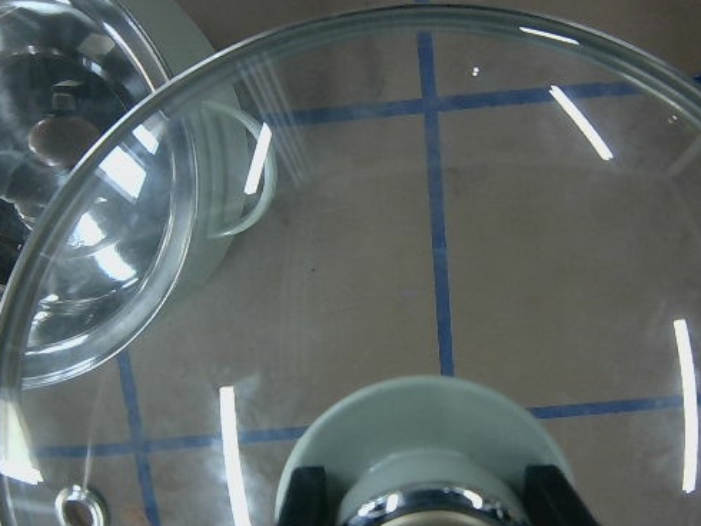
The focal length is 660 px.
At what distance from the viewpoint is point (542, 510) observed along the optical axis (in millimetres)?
139

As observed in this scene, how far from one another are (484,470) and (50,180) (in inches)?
15.17

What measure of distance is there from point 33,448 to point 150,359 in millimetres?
238

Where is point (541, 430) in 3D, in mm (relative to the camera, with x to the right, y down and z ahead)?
(44, 39, 152)

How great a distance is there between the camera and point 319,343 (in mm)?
485

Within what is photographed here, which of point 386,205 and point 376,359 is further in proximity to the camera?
point 376,359

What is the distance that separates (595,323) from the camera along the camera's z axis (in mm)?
431

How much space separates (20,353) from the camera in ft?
0.597

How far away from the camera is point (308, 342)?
1.584 ft

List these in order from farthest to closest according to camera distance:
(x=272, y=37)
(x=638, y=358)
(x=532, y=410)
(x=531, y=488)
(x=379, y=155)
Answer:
(x=532, y=410)
(x=638, y=358)
(x=379, y=155)
(x=272, y=37)
(x=531, y=488)

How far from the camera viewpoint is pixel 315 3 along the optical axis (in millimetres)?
435

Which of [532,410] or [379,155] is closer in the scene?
[379,155]

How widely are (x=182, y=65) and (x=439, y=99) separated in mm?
165

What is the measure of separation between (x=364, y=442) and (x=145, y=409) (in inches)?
12.13

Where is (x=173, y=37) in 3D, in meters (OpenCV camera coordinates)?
(-0.093, -0.118, 0.350)

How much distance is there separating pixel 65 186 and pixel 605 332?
36.3 cm

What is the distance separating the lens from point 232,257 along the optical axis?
447 mm

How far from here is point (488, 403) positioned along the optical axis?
5.95 inches

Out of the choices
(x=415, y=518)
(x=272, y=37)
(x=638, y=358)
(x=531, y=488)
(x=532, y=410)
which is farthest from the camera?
(x=532, y=410)

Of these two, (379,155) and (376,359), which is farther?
(376,359)

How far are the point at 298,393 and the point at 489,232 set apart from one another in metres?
0.177

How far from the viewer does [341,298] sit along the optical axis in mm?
469

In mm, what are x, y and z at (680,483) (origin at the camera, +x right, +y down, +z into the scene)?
(260, 174, 511)
